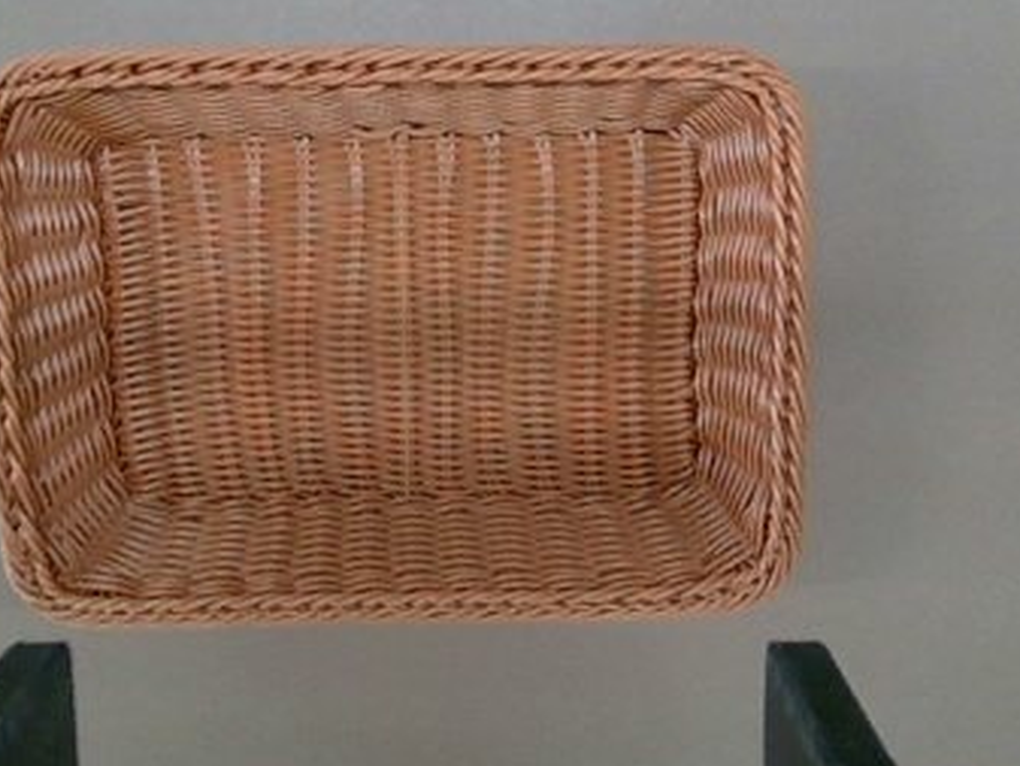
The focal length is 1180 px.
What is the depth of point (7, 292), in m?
0.479
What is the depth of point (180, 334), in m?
0.541
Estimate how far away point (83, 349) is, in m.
0.525
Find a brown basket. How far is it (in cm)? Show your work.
Pixel: (398, 83)
Edges: (385, 49), (385, 619)
Size in the image = 619 - 49 = 570 px
Actual size ~ 24.0 cm
Depth = focal length * actual size / size in the image = 1180 * 24.0 / 570 = 49.7 cm
